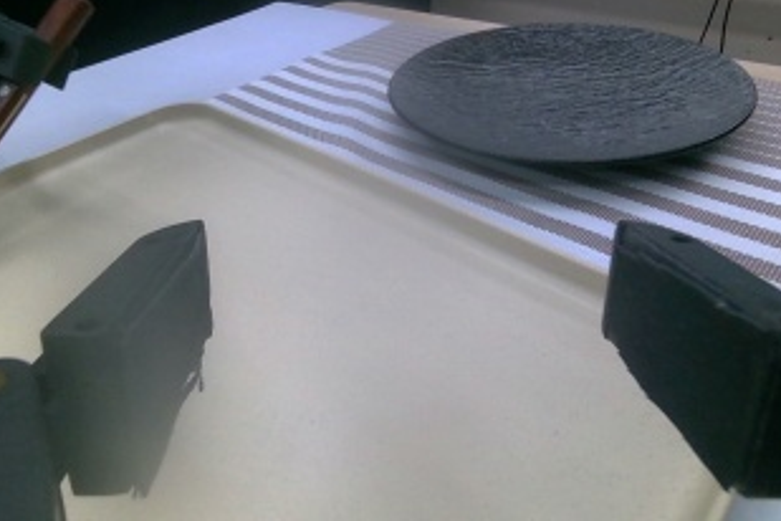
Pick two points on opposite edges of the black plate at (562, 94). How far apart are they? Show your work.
Actual size ≈ 19.9 cm
Opposite edges: (390, 93), (754, 93)
Apparent size = 754 - 390 = 364 px
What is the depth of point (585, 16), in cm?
141.3
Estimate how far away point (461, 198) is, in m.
0.280
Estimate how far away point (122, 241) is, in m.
0.278
